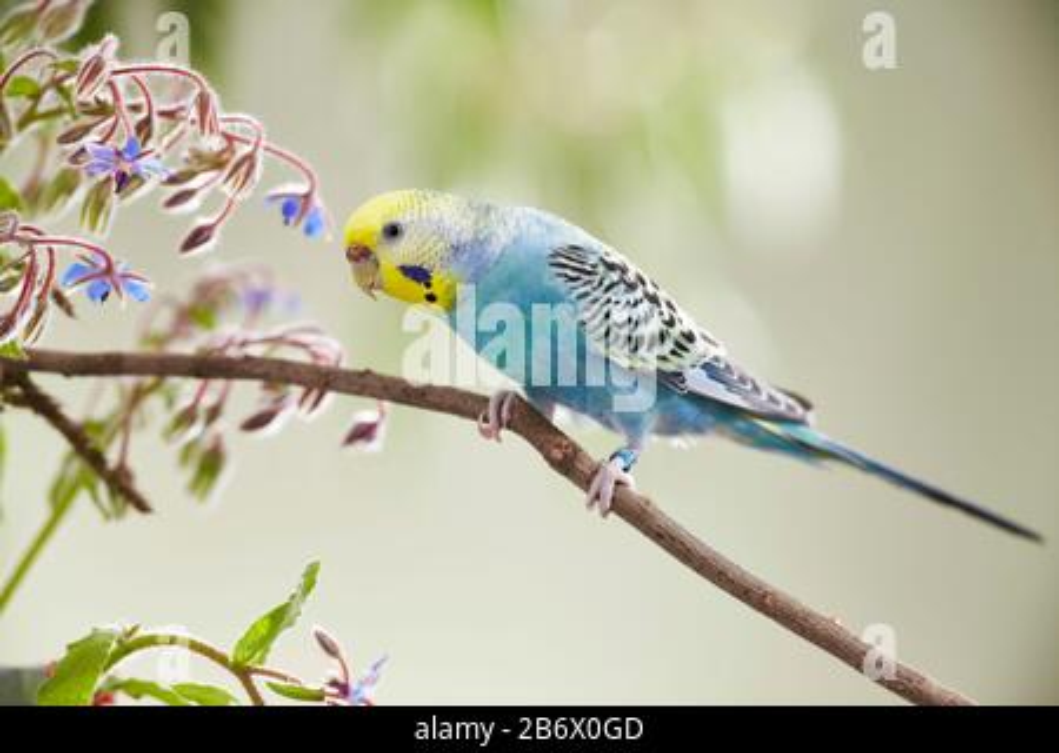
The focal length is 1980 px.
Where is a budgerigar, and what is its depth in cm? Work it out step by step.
Location: (589, 332)
Endpoints: (354, 215), (1036, 535)
Span in the image = √((1036 − 354)² + (535 − 215)²) = 753 px
Actual span ≈ 18.0 cm
Depth = focal length × actual span ÷ span in the image = 1980 × 18.0 ÷ 753 = 47.3 cm
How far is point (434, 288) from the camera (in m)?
0.451
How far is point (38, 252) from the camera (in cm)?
37.7
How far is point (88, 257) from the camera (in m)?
0.385
